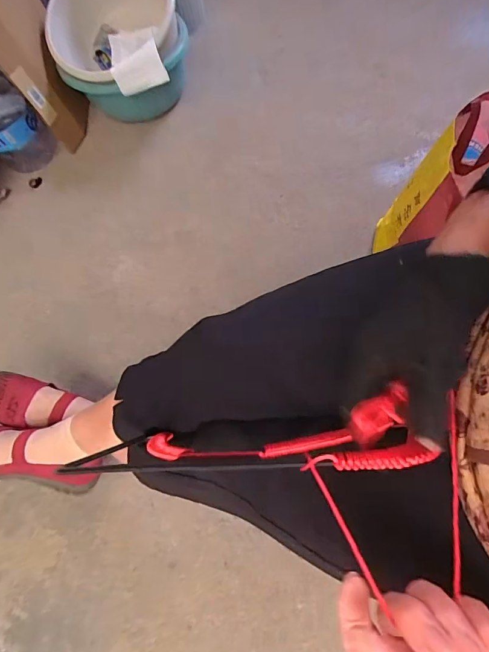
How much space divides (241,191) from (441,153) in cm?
50.8

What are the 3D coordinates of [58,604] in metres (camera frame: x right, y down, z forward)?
(-0.315, 0.476, 0.718)

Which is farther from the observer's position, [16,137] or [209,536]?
[16,137]

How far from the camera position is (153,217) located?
98.4 centimetres

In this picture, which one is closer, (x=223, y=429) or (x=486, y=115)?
(x=223, y=429)

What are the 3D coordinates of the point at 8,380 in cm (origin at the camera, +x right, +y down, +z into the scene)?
(-39.3, 8.9, 70.2)

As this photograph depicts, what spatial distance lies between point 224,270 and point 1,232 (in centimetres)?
63.7

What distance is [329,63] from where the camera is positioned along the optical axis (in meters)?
1.05

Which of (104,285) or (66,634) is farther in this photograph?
(104,285)

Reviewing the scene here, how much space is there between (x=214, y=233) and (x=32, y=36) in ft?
1.97

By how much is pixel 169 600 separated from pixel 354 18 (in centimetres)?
136.7

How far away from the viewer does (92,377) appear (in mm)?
863

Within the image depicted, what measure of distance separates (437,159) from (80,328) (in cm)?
81.6

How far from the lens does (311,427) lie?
40.2 centimetres

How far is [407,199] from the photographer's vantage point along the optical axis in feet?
2.36

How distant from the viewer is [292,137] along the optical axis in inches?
36.20

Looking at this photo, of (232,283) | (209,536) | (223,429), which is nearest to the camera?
(223,429)

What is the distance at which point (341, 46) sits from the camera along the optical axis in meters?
1.02

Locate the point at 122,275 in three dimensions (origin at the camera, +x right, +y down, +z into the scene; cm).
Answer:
(-28.7, -12.5, 96.6)

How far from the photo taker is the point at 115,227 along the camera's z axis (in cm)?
101.4

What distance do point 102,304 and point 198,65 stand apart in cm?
65.1

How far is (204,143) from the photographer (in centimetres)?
106.2

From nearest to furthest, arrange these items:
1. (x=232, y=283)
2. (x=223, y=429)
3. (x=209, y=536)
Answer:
(x=223, y=429) → (x=209, y=536) → (x=232, y=283)
